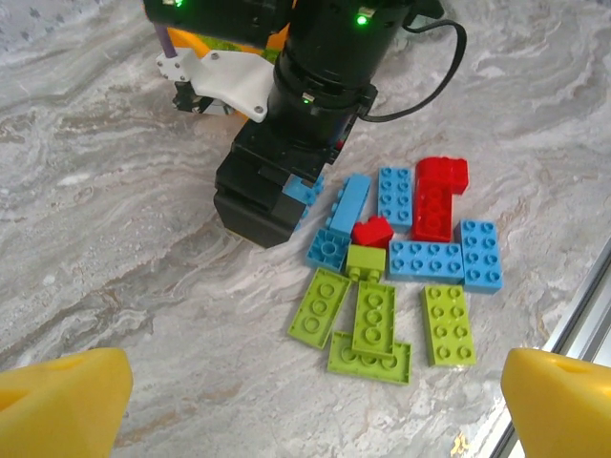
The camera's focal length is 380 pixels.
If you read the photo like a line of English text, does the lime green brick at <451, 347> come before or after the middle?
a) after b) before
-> a
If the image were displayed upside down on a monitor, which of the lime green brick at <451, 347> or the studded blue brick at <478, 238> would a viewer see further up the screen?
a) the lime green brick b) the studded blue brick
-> a
